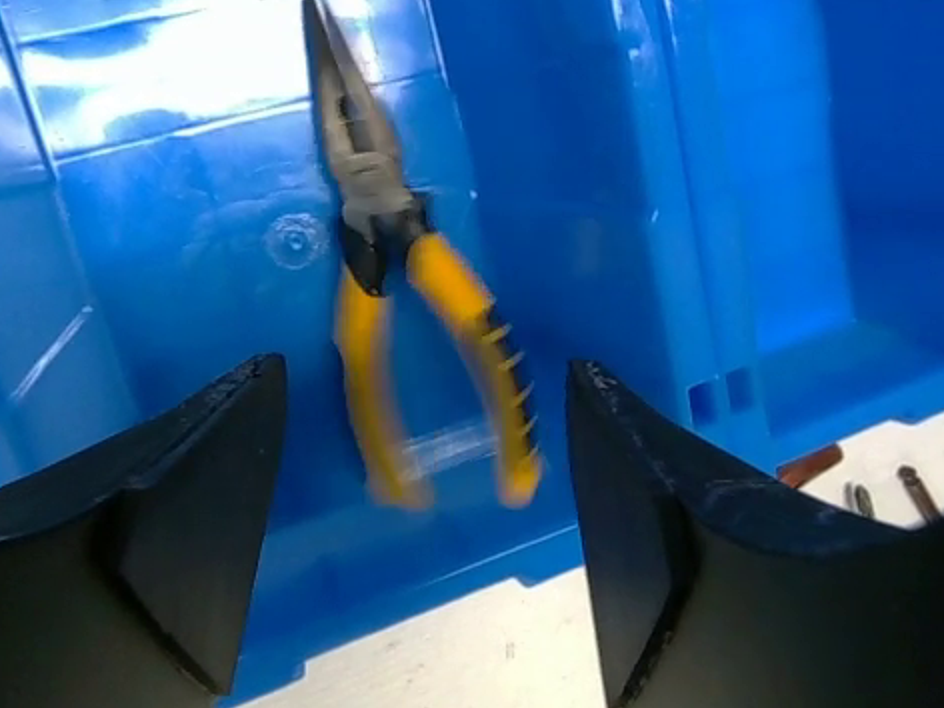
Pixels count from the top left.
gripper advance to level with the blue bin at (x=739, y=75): 16.7 centimetres
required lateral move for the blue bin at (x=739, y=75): right
